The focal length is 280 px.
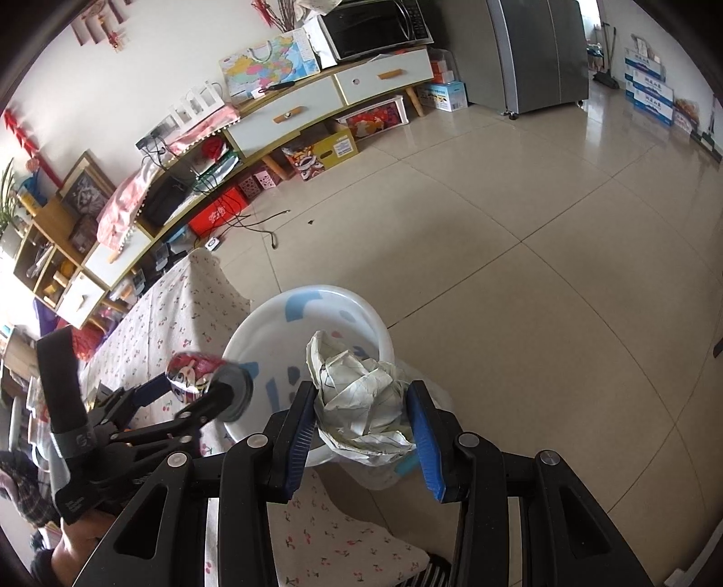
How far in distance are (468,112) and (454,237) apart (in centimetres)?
95.3

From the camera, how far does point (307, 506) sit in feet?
0.895

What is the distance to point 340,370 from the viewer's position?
0.111 metres

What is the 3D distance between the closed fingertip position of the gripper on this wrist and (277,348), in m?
0.241

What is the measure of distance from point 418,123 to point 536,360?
3.916 ft

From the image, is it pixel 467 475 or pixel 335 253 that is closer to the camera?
pixel 467 475

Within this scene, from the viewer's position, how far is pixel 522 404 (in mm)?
434

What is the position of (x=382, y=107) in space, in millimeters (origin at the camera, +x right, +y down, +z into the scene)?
(89, -983, 1026)

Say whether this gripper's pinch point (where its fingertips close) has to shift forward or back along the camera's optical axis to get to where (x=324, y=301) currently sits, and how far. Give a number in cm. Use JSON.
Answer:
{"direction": "forward", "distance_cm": 17.8}

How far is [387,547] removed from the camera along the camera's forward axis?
258 mm

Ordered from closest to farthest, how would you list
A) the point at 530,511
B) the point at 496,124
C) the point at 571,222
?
the point at 530,511
the point at 571,222
the point at 496,124

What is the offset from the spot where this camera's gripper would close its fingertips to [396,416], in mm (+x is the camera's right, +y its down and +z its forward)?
(13, 5, -18)

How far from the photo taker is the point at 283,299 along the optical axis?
0.309m

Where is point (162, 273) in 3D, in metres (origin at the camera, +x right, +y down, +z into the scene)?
(-0.949, -0.210, 1.059)

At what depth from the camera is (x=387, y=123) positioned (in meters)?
1.097

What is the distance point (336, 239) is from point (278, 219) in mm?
333

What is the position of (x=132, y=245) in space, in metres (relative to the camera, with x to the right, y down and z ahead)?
(-1.038, -0.327, 0.898)

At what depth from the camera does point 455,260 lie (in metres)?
0.632

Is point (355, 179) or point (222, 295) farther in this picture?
point (355, 179)

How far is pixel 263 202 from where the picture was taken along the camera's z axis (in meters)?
1.097

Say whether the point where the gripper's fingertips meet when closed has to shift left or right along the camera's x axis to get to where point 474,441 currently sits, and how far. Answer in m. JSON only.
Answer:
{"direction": "right", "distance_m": 0.032}

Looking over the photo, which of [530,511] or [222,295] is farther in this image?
[222,295]

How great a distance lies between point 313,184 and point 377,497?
1.072 meters

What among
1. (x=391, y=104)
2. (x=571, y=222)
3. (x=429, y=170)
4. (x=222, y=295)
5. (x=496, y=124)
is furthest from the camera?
(x=391, y=104)

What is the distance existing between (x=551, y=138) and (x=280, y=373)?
129.0cm

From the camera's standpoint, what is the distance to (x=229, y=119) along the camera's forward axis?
30.35 inches

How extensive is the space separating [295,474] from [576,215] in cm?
87.4
